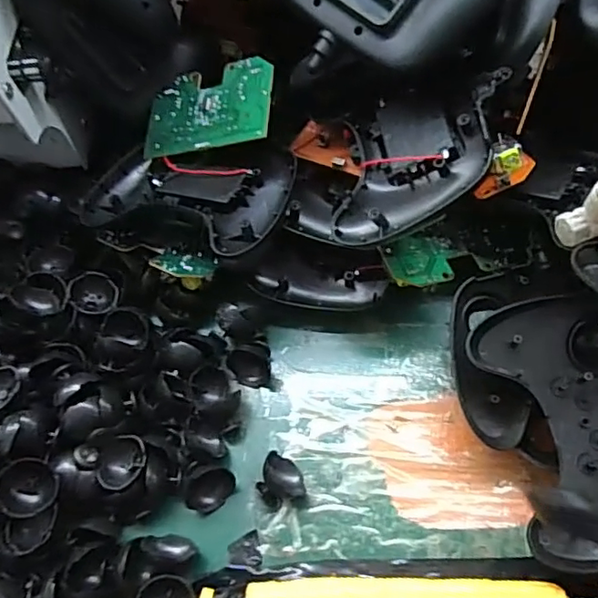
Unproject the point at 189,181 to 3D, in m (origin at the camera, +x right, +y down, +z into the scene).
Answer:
(-0.066, -0.071, 0.360)

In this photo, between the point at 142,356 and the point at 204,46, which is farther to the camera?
the point at 204,46

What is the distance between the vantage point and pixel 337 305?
346mm

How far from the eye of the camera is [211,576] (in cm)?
29.4

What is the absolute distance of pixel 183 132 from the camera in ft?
1.203

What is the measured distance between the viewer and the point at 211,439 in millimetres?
322

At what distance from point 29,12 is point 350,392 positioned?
0.943ft

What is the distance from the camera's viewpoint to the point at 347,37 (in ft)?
0.983

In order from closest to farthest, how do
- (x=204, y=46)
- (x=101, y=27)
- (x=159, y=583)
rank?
1. (x=159, y=583)
2. (x=101, y=27)
3. (x=204, y=46)

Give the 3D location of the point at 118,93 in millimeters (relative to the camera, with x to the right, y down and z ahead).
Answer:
(-116, -133, 386)

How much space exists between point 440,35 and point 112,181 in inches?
8.47

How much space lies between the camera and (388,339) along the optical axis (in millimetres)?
349

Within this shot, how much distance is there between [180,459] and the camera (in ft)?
1.021

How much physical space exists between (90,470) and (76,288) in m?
0.110

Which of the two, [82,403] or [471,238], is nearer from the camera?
[82,403]

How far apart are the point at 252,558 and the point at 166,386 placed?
0.101m

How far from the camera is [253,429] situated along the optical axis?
33.0 cm

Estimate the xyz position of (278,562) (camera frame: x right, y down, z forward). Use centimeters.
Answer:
(-1.0, 13.3, 29.3)

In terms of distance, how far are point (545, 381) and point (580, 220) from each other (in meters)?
0.160

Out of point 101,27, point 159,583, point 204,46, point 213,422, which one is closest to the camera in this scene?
point 159,583

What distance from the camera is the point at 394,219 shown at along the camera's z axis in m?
0.305

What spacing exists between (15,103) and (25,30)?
0.058 metres

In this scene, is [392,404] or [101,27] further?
[101,27]
